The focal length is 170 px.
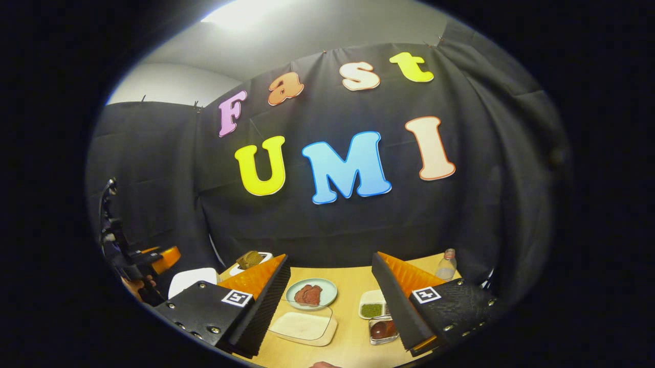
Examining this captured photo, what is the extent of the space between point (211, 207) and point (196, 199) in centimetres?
11.9

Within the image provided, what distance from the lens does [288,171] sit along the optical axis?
732 millimetres

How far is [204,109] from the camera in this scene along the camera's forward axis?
777 mm

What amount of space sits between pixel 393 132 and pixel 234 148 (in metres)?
0.823

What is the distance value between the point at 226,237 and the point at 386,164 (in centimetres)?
102.6

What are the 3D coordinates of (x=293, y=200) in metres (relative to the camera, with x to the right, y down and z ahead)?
(-0.164, 0.066, 0.737)

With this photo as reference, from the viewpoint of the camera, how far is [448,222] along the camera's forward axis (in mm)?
586

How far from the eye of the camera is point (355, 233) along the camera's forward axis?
0.686m

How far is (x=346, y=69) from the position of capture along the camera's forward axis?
0.650 meters

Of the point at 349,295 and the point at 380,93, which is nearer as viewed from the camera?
the point at 349,295

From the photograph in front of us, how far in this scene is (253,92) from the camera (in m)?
0.755

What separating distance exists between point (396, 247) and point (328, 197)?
0.402 meters

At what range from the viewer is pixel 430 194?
60.3 centimetres

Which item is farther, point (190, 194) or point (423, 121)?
point (190, 194)

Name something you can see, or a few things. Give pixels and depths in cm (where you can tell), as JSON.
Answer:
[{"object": "clear bottle", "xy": [446, 265]}, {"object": "rice cooker", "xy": [192, 280]}, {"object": "wooden table", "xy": [353, 278], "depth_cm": 56.0}]

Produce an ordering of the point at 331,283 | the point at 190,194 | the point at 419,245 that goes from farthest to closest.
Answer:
the point at 190,194, the point at 419,245, the point at 331,283

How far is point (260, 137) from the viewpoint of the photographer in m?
0.754

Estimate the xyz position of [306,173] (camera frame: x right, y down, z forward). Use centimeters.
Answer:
(-9.9, -7.0, 71.6)
